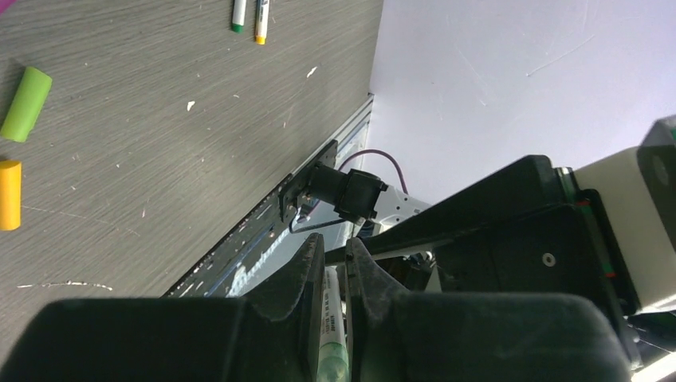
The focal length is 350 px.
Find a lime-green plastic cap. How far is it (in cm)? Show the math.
Position in the image: (36, 81)
Opposite edges: (11, 139), (41, 71)
Apparent span = √((41 - 11)² + (139 - 71)²) = 74 px
Actual span ≈ 4.1 cm
Distance from the camera = focal length × actual span / apparent span = 350 × 4.1 / 74 = 19.4 cm
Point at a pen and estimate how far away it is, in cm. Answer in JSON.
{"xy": [261, 20], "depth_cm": 34.6}
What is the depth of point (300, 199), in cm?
62.1
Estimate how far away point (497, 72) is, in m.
0.679
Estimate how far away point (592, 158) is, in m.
0.700
